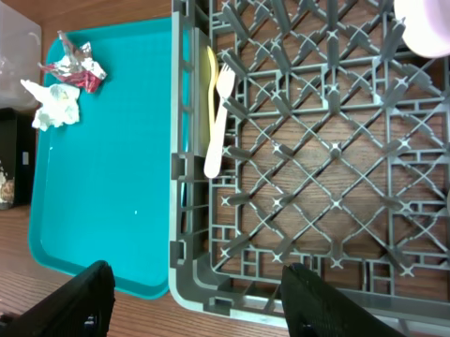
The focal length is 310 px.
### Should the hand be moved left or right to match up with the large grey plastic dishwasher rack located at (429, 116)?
Right.

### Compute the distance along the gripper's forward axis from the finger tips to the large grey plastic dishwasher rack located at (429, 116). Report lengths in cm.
23.3 centimeters.

